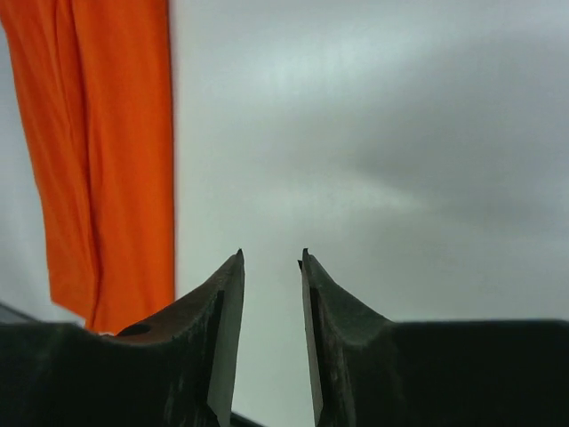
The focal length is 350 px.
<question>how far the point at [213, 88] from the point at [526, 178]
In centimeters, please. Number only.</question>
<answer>18.8</answer>
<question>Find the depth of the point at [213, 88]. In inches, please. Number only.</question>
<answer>9.1</answer>
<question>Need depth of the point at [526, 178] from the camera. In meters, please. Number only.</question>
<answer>0.166</answer>
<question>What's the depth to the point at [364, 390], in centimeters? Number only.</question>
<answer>4.8</answer>
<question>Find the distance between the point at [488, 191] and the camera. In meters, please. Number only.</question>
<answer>0.175</answer>
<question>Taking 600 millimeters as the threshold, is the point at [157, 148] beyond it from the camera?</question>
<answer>Nope</answer>
